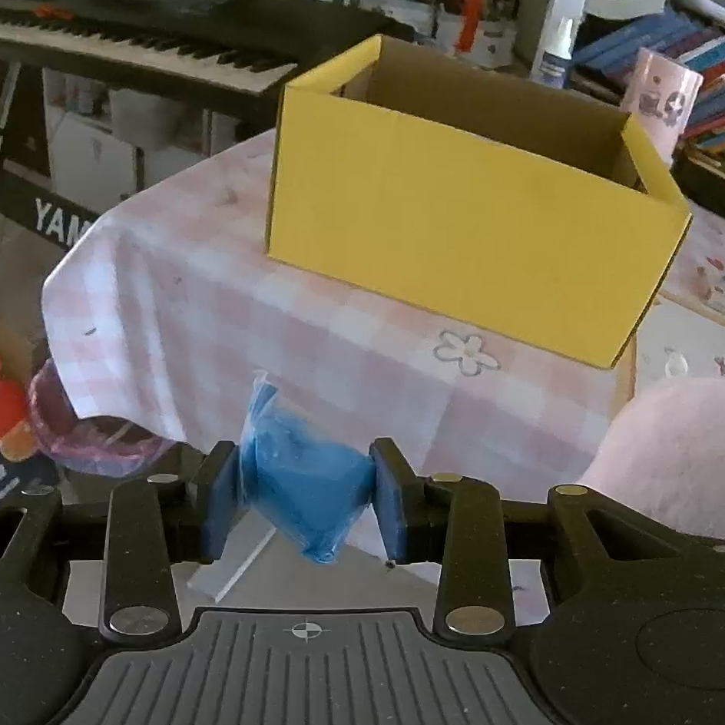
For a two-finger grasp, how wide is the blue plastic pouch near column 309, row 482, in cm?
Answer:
2.5 centimeters
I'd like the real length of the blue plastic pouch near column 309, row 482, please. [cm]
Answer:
3.6 centimeters
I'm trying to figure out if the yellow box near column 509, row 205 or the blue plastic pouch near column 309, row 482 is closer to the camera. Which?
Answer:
The blue plastic pouch
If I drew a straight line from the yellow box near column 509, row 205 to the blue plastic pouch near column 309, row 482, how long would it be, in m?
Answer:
0.216 meters
